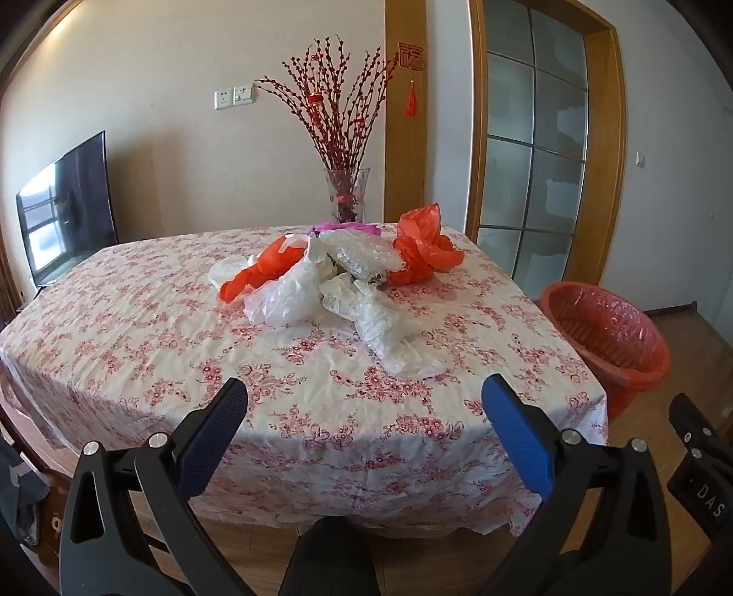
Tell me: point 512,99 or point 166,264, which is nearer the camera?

Should be point 166,264.

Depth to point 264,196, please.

Point 264,196 sits about 1.049m away.

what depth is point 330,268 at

About 0.339m from the camera.

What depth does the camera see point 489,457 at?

The depth is 0.235m.

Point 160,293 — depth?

Roughly 0.388m from the viewpoint.

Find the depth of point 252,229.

That's 0.695m.

